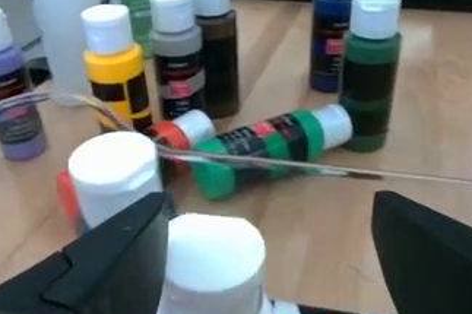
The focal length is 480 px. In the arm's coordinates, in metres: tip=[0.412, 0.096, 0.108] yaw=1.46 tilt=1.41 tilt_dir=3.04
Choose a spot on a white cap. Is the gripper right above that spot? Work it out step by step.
White cap: at (211, 273)
Going straight down, the gripper lands at: (269, 252)
Offset right in the image ≈ -0.014 m
Offset up in the image ≈ -0.006 m
Image right, in the arm's axes = (cos(yaw), sin(yaw)) = (cos(1.46), sin(1.46)) = (0.111, 0.994)
Image up, in the arm's axes = (-sin(yaw), cos(yaw)) = (-0.994, 0.111)
Move = offset right × image right + offset up × image up = -0.014 × (0.111, 0.994) + (-0.006) × (-0.994, 0.111) = (0.004, -0.015) m
Target = tip + move = (0.412, 0.096) + (0.004, -0.015) = (0.416, 0.081) m
Length of the move = √(0.004² + (-0.015)²) = 0.016 m
Lined up (within 0.02 m)? 0.016 < 0.02, so yes
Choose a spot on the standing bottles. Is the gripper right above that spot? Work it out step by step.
Standing bottles: at (177, 48)
Going straight down, the gripper lands at: (269, 252)
Offset right in the image ≈ -0.041 m
Offset up in the image ≈ 0.199 m
Image right, in the arm's axes = (cos(yaw), sin(yaw)) = (cos(1.46), sin(1.46)) = (0.111, 0.994)
Image up, in the arm's axes = (-sin(yaw), cos(yaw)) = (-0.994, 0.111)
Move = offset right × image right + offset up × image up = -0.041 × (0.111, 0.994) + 0.199 × (-0.994, 0.111) = (-0.202, -0.019) m
Target = tip + move = (0.412, 0.096) + (-0.202, -0.019) = (0.210, 0.077) m
Length of the move = √((-0.202)² + (-0.019)²) = 0.203 m
Lined up (within 0.02 m)? 0.203 ≥ 0.02, so no
